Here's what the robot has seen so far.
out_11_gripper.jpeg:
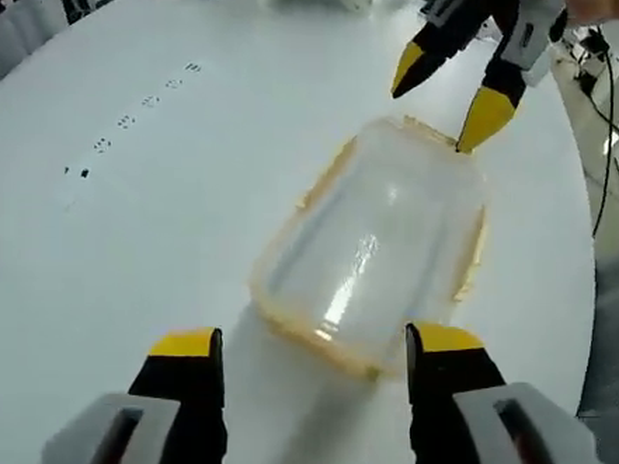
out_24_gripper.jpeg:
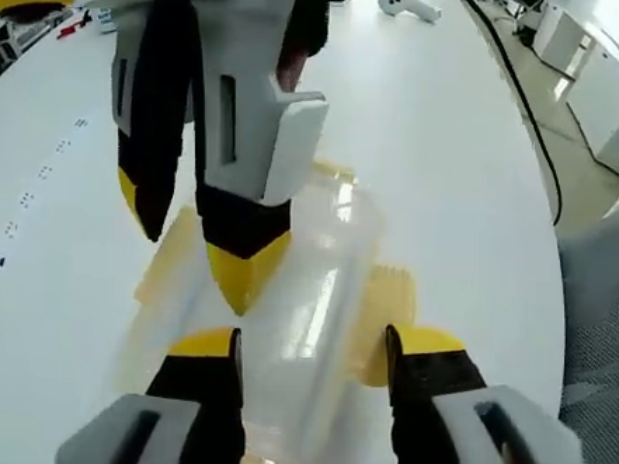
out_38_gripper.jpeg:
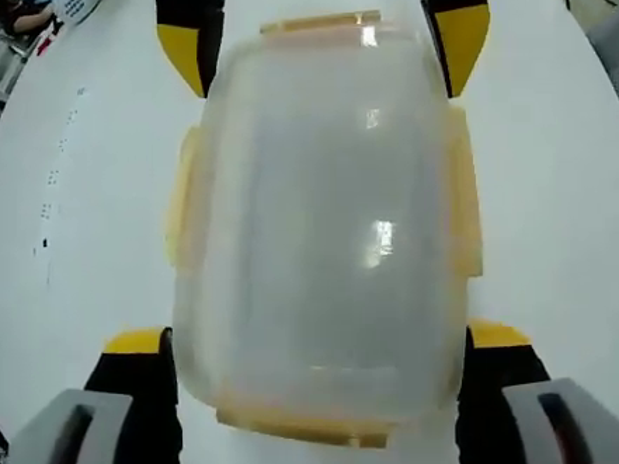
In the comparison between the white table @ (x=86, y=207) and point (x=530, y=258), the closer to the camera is point (x=530, y=258).
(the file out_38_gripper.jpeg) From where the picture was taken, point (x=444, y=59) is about 0.091 m away.
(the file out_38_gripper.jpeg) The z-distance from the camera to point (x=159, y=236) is 0.201 m.
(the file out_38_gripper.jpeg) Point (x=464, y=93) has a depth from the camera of 0.167 m.
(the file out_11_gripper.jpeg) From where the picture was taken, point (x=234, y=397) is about 0.183 m away.
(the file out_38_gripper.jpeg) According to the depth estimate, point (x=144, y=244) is 0.203 m from the camera.
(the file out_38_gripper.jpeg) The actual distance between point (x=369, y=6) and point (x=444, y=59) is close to 0.165 m.
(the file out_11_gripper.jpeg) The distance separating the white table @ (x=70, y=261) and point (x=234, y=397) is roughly 0.189 m.
